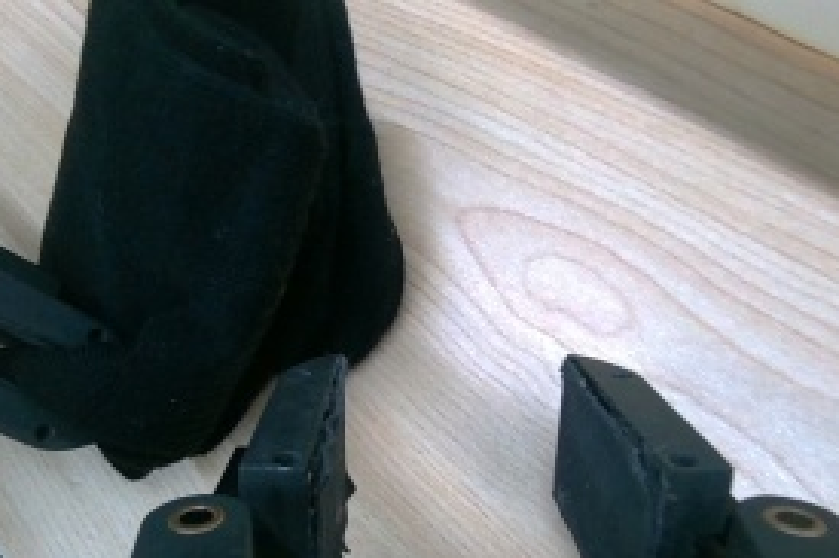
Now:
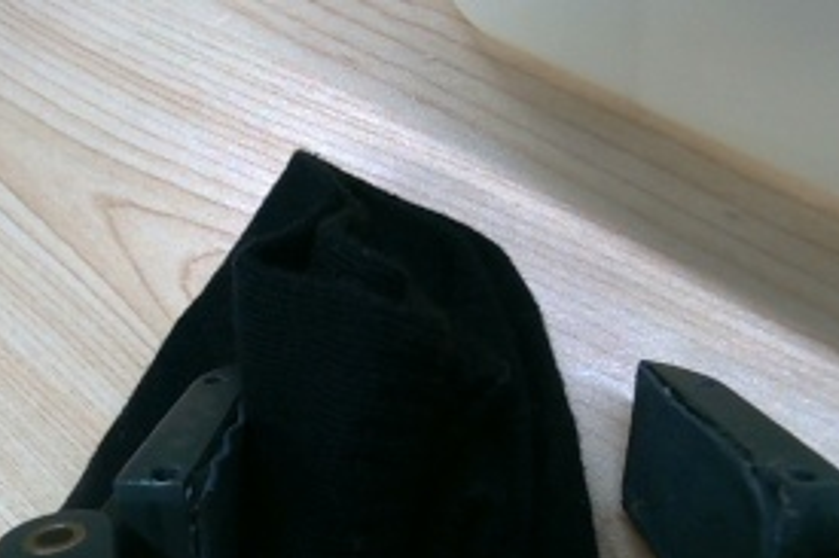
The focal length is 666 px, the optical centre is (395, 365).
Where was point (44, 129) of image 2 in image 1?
out of view
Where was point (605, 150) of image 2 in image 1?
out of view
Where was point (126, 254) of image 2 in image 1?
hidden
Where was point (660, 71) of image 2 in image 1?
out of view
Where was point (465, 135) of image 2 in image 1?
out of view
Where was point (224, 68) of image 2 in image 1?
out of view
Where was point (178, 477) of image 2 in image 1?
on the gripper
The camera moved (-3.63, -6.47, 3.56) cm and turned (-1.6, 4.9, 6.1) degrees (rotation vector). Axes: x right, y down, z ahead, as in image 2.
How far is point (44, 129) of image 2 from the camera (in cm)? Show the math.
In image 1: out of view, so can't triangulate
Depth ≈ 16.5 cm
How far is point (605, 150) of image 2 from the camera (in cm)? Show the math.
In image 1: out of view, so can't triangulate
Depth ≈ 12.6 cm
